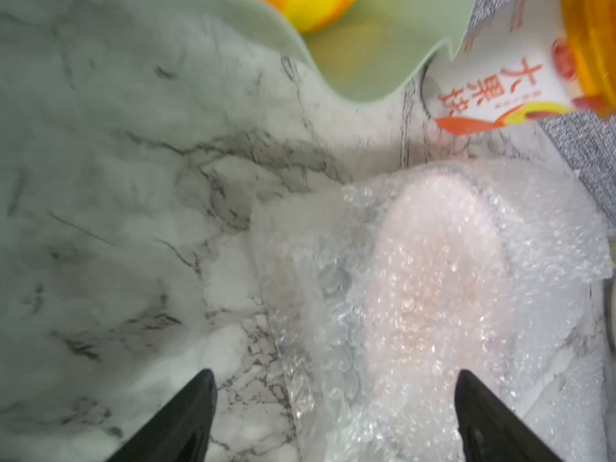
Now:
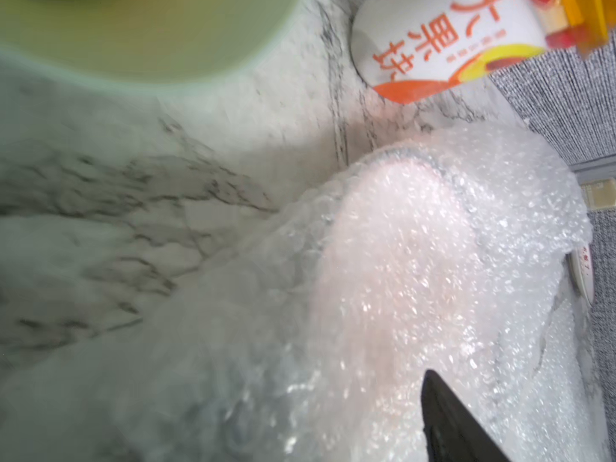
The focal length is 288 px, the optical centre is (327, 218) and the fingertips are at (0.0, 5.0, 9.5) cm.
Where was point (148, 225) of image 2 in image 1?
[289, 178]
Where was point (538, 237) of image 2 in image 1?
[560, 263]
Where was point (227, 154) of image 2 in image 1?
[334, 147]
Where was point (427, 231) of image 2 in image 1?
[461, 232]
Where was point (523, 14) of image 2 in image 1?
[553, 83]
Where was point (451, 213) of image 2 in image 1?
[483, 224]
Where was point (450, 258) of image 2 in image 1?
[477, 259]
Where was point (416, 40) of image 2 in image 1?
[473, 89]
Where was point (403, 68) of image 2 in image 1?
[460, 108]
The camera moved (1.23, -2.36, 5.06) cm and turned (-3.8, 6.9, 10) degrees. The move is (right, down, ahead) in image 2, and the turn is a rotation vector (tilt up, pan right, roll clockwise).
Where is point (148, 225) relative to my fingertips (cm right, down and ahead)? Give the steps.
Same point in image 1: (289, 178)
Lens distortion: small
Corrected for the turn = (289, 178) rotated by (3.8, -6.9, -10) degrees = (244, 168)
Shift in x = 244 - 148 = 96 px
Pixels from centre = 244 - 327 = -83 px
Depth = (focal length * move right - pixels from centre * move ahead) / shift = (288 * 1.23 - (-83) * 5.06) / 96 = (354.24 - (-419.98)) / 96 = 774.22 / 96 = 8.1 cm
Right of the camera = (x - centre x) * depth / focal length = (148 - 327) * 8.1 / 288 = -5.0 cm
Down from the camera = (y - centre y) * depth / focal length = (225 - 218) * 8.1 / 288 = 0.2 cm
From the fingertips = (right, down, depth) - fingertips = (-5.0, 0.2, 8.1) - (0.0, 5.0, 9.5) = (-5.0, -4.8, -1.4) cm
If I closed now, would that point be between the fingertips? no
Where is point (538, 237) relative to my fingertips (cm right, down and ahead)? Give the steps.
Same point in image 1: (560, 263)
Lens distortion: small
Corrected for the turn = (560, 263) rotated by (3.8, -6.9, -10) degrees = (509, 206)
Shift in y = 206 - 237 = -31 px
Pixels from centre = 206 - 218 = -12 px
Depth = (focal length * move down - pixels from centre * move ahead) / shift = (288 * (-2.36) - (-12) * 5.06) / (-31) = (-679.68 - (-60.72)) / (-31) = -618.96 / (-31) = 20.0 cm
Right of the camera = (x - centre x) * depth / focal length = (538 - 327) * 20.0 / 288 = 14.7 cm
Down from the camera = (y - centre y) * depth / focal length = (237 - 218) * 20.0 / 288 = 1.3 cm
From the fingertips = (right, down, depth) - fingertips = (14.7, 1.3, 20.0) - (0.0, 5.0, 9.5) = (14.7, -3.7, 10.5) cm
If I closed now, would that point be between the fingertips? no
